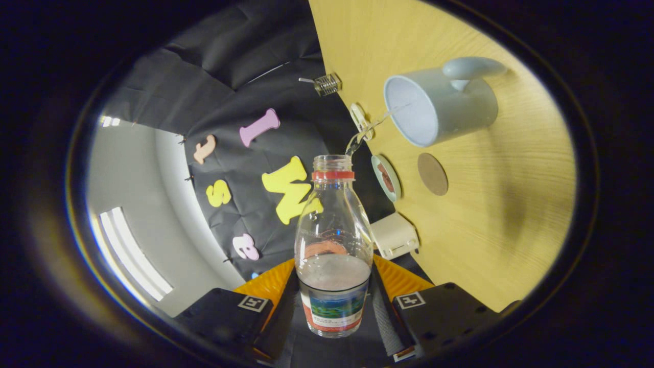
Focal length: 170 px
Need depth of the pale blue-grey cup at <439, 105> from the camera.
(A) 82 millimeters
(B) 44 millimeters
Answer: A
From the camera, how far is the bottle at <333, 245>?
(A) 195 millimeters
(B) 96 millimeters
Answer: B
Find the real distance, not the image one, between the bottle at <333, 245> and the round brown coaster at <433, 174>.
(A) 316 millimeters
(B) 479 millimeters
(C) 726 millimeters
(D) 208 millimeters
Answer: A
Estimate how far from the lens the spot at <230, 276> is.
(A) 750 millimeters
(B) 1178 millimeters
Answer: B
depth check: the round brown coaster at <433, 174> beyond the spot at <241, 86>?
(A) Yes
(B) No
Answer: B
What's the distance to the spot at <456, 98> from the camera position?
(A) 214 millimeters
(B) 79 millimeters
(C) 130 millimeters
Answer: B
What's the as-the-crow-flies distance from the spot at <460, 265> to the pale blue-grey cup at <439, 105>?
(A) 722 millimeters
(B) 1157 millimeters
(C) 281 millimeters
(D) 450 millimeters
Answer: D
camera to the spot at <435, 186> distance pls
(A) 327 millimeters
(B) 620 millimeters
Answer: A
